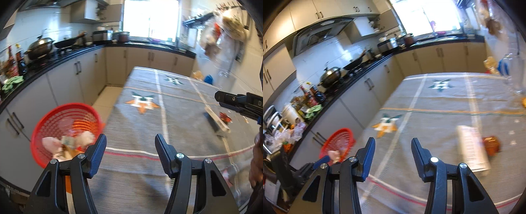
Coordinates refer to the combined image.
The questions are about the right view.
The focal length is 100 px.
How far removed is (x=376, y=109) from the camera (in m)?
1.239

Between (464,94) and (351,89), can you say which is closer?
(464,94)

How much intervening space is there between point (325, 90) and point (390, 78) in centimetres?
93.5

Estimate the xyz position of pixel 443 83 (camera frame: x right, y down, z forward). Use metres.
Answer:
(0.215, -0.128, 0.378)

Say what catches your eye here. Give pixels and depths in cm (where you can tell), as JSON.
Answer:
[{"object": "clear bottle", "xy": [516, 72]}, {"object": "white box", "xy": [471, 146], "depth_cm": 14.7}, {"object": "orange-red wrapper", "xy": [491, 145]}]

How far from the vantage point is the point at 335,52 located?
45.53 inches

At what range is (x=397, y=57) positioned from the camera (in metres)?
1.471

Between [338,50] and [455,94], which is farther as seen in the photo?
[338,50]

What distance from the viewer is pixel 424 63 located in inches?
52.85

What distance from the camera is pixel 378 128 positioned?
1.100 ft

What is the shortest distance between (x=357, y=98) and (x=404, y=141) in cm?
87.3

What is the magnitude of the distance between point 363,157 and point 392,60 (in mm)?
1625

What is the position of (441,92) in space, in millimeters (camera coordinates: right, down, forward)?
(182, -78, 340)

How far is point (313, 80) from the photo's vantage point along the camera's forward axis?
0.972 m

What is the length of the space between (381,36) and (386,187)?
95.34 inches

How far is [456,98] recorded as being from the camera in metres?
0.287

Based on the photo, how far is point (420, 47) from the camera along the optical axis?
46.47 inches

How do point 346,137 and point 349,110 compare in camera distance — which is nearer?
point 346,137
